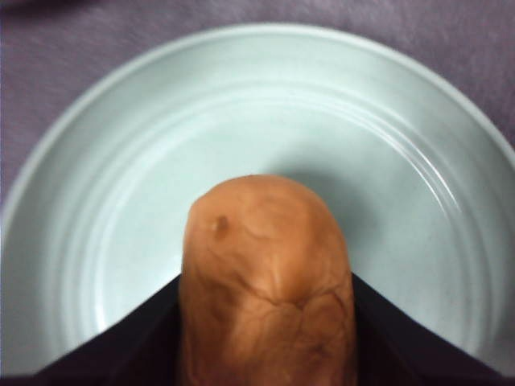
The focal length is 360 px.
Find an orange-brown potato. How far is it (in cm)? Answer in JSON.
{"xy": [267, 301], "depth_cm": 8.6}
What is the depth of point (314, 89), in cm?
14.5
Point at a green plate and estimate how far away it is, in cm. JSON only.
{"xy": [326, 108], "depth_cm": 14.6}
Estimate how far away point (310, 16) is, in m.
0.164
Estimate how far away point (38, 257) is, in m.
0.144
